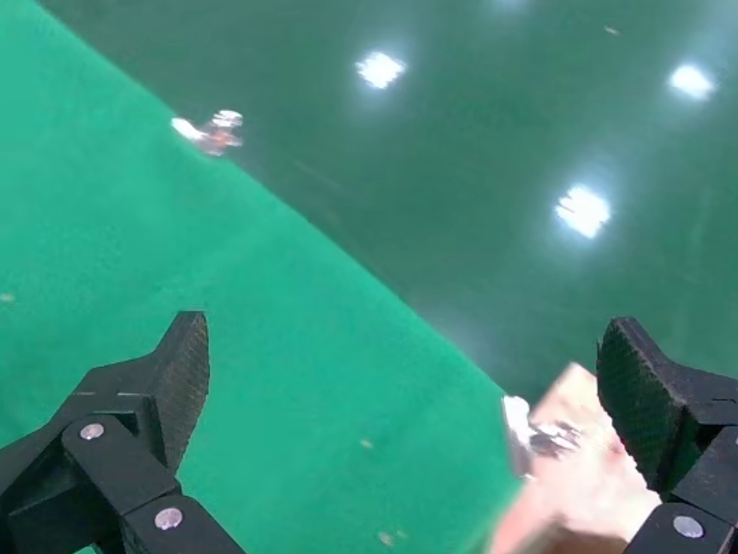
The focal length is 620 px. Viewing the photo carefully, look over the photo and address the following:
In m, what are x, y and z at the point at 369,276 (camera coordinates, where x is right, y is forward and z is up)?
(0.000, 0.330, 0.000)

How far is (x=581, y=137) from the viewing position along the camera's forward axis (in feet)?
1.256

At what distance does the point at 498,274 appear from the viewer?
334 millimetres

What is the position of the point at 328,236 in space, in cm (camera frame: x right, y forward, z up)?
(-2.2, 34.2, 2.2)

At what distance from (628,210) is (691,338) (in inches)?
3.23

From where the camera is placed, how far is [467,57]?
1.354 feet

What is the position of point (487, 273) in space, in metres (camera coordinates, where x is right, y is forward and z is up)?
(0.064, 0.334, 0.002)

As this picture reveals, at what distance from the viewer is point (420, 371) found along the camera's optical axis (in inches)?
12.02

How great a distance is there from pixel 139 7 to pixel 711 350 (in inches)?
16.30

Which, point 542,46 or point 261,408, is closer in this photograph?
point 261,408

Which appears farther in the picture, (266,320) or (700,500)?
(266,320)

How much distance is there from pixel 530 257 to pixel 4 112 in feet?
1.066

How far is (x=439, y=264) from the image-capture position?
33.6 cm

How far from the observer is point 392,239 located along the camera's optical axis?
1.123 feet

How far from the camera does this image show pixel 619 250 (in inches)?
13.52

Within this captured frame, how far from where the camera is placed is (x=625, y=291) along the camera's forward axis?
0.331 meters

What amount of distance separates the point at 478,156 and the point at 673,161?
11.9 cm

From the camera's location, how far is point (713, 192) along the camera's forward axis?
36.5cm

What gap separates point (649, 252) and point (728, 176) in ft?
0.263

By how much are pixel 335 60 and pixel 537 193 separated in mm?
158

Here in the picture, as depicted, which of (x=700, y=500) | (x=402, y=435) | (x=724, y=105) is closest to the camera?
(x=700, y=500)

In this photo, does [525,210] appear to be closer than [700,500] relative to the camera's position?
No

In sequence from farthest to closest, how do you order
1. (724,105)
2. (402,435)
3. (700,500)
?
(724,105), (402,435), (700,500)
